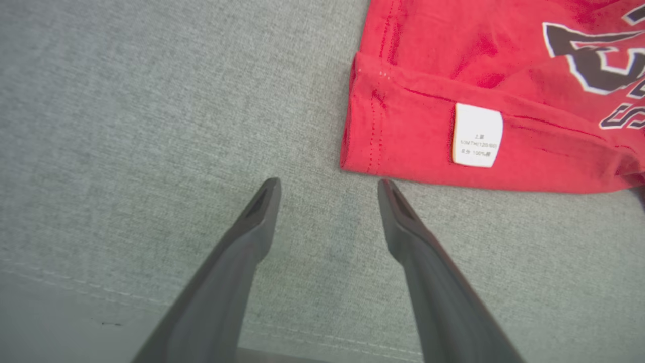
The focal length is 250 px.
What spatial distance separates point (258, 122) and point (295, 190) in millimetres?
37

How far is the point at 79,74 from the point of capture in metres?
0.10

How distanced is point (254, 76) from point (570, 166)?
0.20 m

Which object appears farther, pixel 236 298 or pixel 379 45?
pixel 379 45

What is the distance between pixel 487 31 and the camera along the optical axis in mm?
149

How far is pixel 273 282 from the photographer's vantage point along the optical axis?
0.12m

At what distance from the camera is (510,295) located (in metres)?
0.15

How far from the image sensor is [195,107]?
0.11m

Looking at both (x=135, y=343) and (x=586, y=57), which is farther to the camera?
(x=586, y=57)

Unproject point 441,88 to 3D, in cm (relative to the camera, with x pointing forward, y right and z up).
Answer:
(12.7, 6.2, 4.4)

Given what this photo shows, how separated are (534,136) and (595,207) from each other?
3.65 inches

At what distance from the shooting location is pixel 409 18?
133 millimetres

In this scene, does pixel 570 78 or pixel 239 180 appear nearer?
pixel 239 180

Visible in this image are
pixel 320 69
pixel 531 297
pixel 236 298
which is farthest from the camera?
pixel 531 297

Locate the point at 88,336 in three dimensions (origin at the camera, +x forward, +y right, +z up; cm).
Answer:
(9.9, -10.0, -7.0)

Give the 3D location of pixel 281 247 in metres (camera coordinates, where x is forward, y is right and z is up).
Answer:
(0.118, -0.019, -0.036)

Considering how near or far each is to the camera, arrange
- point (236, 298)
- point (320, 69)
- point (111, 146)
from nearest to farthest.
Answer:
1. point (236, 298)
2. point (111, 146)
3. point (320, 69)

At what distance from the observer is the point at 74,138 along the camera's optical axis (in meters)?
0.10

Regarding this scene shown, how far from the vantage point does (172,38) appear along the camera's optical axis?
0.11 meters

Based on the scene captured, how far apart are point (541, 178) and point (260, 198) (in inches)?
6.57

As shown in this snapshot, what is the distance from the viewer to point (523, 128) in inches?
5.44

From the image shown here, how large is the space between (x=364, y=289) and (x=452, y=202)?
0.07 metres

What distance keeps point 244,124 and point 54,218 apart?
88 mm
